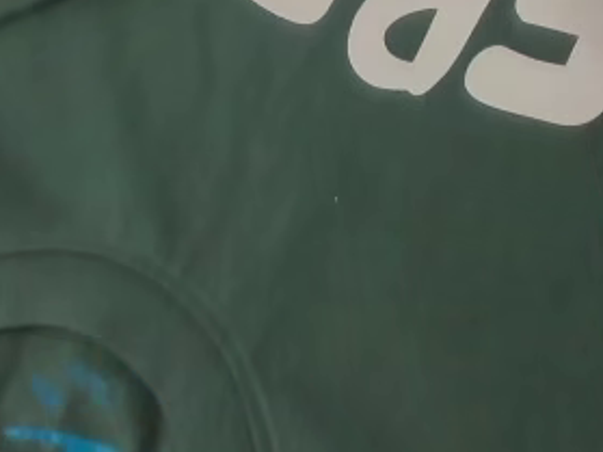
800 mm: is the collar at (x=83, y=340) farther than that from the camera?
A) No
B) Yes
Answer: A
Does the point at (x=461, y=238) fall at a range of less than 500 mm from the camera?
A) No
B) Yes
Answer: B
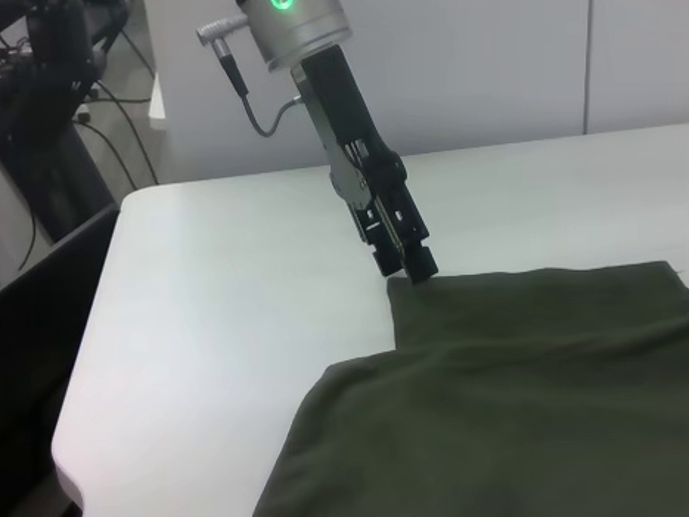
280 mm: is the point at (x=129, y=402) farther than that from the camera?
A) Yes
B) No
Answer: A
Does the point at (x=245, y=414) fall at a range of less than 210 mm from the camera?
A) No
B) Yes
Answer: A
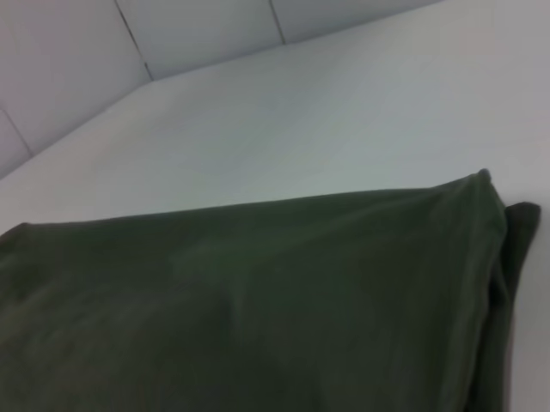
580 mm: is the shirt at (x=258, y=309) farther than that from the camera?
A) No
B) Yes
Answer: A
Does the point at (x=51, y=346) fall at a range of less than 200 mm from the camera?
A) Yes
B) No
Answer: B
